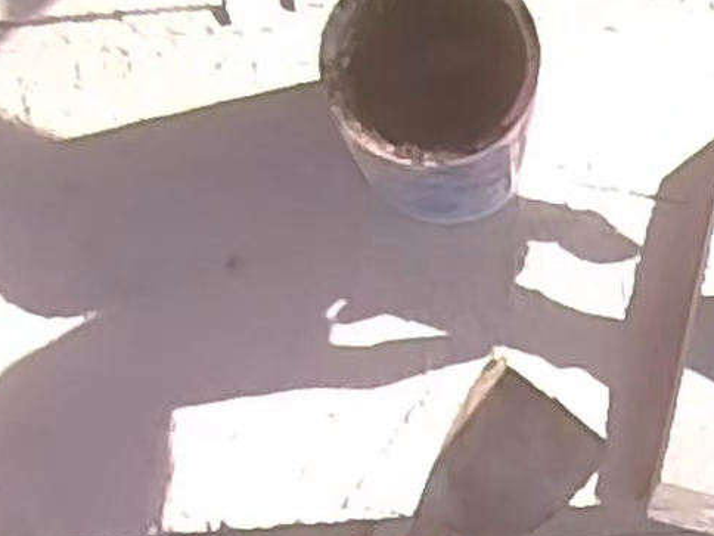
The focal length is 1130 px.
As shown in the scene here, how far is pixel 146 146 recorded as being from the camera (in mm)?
667

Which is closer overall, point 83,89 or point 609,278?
point 609,278

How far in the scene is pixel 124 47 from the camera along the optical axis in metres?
0.68

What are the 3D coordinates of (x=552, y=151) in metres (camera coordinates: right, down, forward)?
(0.110, -0.066, 0.633)

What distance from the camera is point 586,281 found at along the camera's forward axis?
619 millimetres

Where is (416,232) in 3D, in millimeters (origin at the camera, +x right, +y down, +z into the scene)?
(34, -20, 634)

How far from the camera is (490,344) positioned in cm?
61.9

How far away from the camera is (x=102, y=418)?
642 mm

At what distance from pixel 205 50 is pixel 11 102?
115 mm

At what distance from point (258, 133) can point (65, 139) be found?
11.0 centimetres

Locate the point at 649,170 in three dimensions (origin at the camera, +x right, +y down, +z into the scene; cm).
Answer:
(16.4, -5.5, 62.4)

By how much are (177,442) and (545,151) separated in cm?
25.8

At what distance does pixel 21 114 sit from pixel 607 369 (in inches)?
14.30

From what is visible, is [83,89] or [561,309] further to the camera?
[83,89]

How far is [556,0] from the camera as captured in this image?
648 millimetres

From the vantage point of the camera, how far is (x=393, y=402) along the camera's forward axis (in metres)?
0.62

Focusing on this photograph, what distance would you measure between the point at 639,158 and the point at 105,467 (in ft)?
1.11

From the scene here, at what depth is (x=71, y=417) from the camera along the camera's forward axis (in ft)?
2.12

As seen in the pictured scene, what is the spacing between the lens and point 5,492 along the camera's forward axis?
2.108 ft

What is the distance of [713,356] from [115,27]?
389 mm

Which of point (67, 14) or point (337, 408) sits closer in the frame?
point (337, 408)
